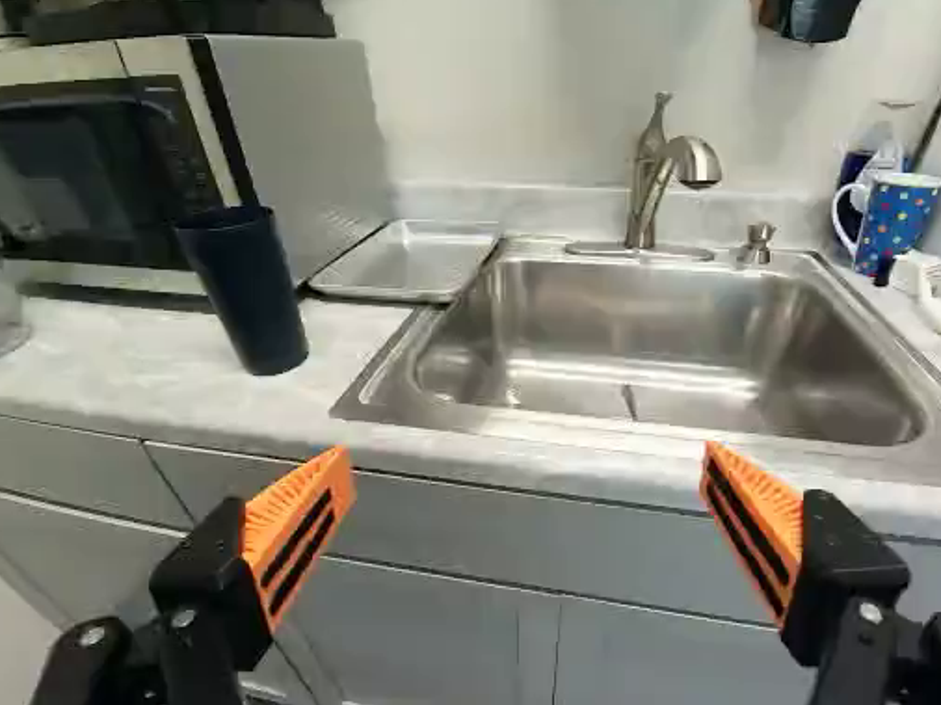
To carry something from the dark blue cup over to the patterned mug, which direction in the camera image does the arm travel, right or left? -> right
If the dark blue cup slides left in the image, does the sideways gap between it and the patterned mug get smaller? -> no
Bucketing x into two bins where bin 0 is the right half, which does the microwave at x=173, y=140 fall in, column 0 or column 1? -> column 1
